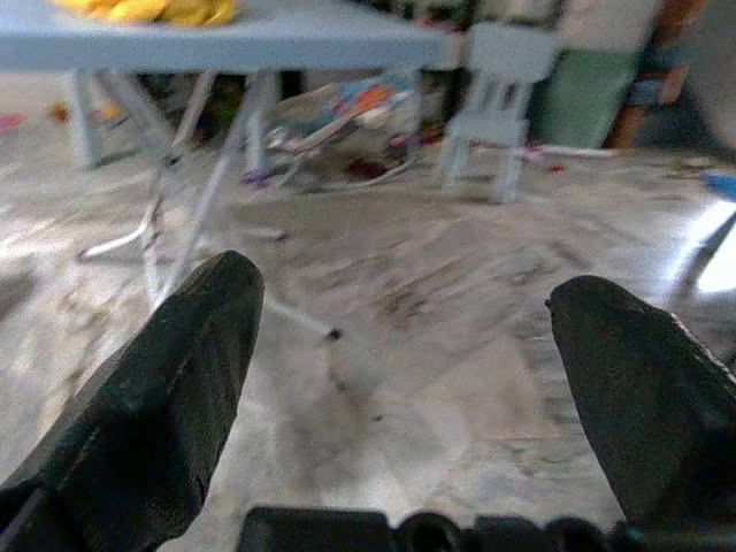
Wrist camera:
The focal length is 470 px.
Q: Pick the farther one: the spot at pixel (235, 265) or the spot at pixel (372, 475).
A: The spot at pixel (372, 475) is further.
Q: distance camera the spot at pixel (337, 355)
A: The spot at pixel (337, 355) sits about 46.1 inches away.
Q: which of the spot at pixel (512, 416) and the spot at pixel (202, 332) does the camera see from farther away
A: The spot at pixel (512, 416) is more distant.
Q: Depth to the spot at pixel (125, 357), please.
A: Looks like 2.4 inches.
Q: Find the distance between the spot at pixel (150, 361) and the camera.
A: It's about 2.4 inches away.
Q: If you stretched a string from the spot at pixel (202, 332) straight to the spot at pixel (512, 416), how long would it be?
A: Roughly 44.0 inches in a straight line.
